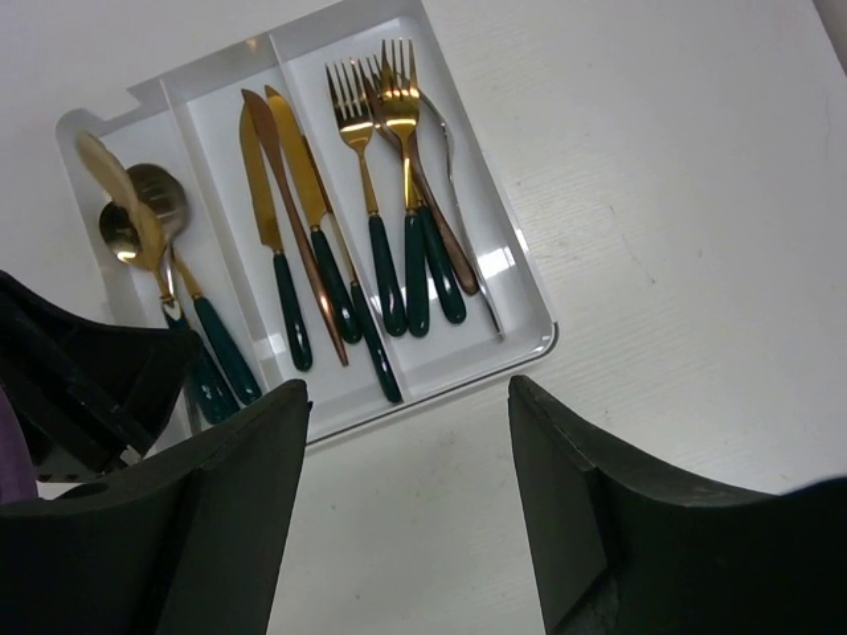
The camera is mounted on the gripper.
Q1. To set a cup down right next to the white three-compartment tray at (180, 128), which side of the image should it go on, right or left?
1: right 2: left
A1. 2

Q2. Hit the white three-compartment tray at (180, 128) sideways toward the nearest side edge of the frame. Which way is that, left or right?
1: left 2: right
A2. 1

